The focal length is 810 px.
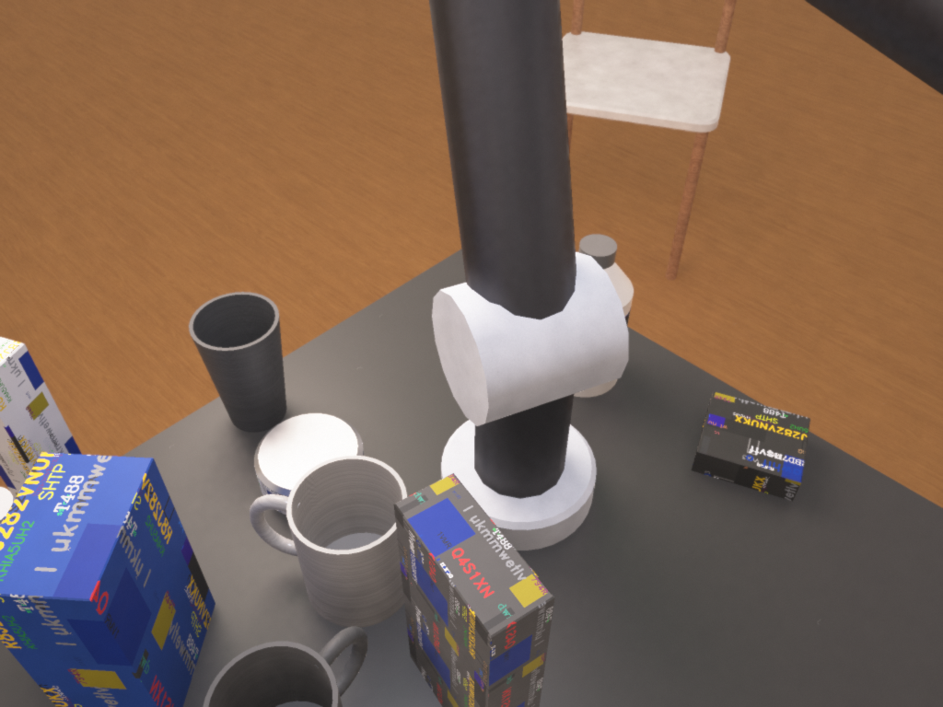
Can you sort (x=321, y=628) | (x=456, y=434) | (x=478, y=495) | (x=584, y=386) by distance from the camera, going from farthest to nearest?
(x=456, y=434)
(x=478, y=495)
(x=321, y=628)
(x=584, y=386)

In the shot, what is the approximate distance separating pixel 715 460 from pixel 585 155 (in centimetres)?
211.4

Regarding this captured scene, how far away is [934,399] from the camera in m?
1.853

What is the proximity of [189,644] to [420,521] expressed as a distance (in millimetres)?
220

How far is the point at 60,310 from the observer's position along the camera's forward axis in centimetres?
207.0

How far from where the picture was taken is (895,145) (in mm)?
2672

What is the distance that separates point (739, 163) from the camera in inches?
102.01

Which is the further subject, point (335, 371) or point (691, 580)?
point (335, 371)

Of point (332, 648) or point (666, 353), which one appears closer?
point (332, 648)

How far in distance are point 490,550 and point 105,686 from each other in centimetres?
24.8

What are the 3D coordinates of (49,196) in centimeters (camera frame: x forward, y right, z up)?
(244.7, -127.0, 47.2)

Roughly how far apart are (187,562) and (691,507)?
375 millimetres

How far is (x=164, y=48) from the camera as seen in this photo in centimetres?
320.5

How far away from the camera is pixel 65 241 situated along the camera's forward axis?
2.283 metres

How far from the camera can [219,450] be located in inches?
26.84

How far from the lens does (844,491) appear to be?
0.653 meters

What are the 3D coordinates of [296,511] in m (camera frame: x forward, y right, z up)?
(0.543, -0.117, -0.105)

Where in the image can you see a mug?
[343, 521]
